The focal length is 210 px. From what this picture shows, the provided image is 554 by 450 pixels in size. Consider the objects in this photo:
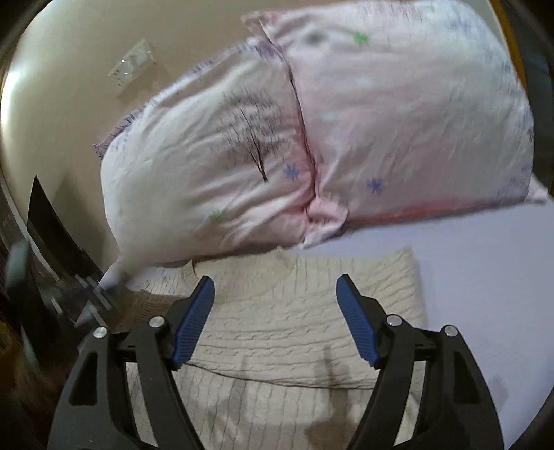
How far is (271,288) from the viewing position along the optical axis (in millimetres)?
258

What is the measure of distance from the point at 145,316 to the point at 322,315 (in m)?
0.283

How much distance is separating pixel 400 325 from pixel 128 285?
1.688 ft

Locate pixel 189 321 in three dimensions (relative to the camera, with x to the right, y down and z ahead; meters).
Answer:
(-0.037, 0.040, 0.080)

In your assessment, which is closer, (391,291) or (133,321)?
(391,291)

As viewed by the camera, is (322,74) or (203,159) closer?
(322,74)

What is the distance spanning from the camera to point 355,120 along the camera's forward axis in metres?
0.207

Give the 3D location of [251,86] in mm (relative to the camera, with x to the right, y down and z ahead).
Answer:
(-31, -182, 232)

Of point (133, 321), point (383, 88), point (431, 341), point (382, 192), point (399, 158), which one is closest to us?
point (431, 341)

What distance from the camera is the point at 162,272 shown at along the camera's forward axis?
380mm

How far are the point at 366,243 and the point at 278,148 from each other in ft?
0.550

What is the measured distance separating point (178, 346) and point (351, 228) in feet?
0.876

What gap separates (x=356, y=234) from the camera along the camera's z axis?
0.275 metres

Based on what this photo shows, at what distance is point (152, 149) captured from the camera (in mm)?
268

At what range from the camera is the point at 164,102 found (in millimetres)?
253

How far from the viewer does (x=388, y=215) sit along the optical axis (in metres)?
0.253

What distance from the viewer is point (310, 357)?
17.2 cm
